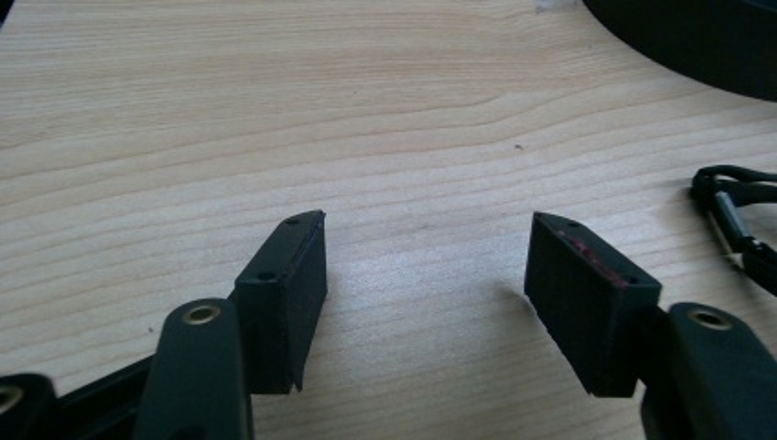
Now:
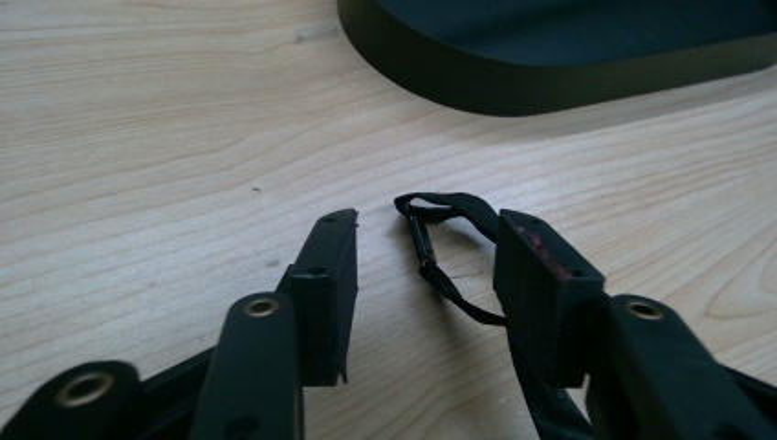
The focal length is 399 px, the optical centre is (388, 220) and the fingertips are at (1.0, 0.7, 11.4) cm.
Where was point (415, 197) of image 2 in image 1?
[720, 172]
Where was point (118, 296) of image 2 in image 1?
[393, 231]
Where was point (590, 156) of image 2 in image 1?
out of view
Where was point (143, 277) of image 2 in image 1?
[415, 217]
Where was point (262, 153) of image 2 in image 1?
[520, 112]
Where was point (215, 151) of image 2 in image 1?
[471, 105]
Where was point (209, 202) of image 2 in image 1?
[472, 153]
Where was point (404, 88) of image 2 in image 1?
[660, 65]
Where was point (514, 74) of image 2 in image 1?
out of view
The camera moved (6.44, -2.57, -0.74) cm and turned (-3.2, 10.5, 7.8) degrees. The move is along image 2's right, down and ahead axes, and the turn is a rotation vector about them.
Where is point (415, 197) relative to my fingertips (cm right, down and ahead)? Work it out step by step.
In image 1: (720, 172)
Lens distortion: small
Without the rotation = (720, 172) rotated by (3.2, -10.5, -7.8) degrees = (605, 121)
Parallax in x = 605 - 415 = 190 px
Pixels from centre = 605 - 388 = 217 px
Depth = (focal length * move right - pixels from centre * move ahead) / parallax = (399 * 6.44 - 217 * (-0.74)) / 190 = (2569.56 - (-160.58)) / 190 = 2730.14 / 190 = 14.4 cm
Right of the camera = (x - centre x) * depth / focal length = (415 - 388) * 14.4 / 399 = 1.0 cm
Down from the camera = (y - centre y) * depth / focal length = (197 - 220) * 14.4 / 399 = -0.8 cm
Offset = (right, down, depth) - fingertips = (1.0, -0.8, 14.4) - (1.0, 0.7, 11.4) = (0.0, -1.5, 3.0) cm
If I closed now, would that point be between the fingertips? no
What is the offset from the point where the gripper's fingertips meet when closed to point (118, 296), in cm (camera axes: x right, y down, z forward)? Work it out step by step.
In image 1: (393, 231)
Lens distortion: small
Without the rotation = (393, 231) rotated by (3.2, -10.5, -7.8) degrees = (319, 213)
Parallax in x = 319 - 118 = 201 px
Pixels from centre = 319 - 388 = -69 px
Depth = (focal length * move right - pixels from centre * move ahead) / parallax = (399 * 6.44 - (-69) * (-0.74)) / 201 = (2569.56 - 51.06) / 201 = 2518.5 / 201 = 12.5 cm
Right of the camera = (x - centre x) * depth / focal length = (118 - 388) * 12.5 / 399 = -8.5 cm
Down from the camera = (y - centre y) * depth / focal length = (296 - 220) * 12.5 / 399 = 2.4 cm
Offset = (right, down, depth) - fingertips = (-8.5, 2.4, 12.5) - (1.0, 0.7, 11.4) = (-9.5, 1.7, 1.1) cm
If I closed now, would that point be between the fingertips? no
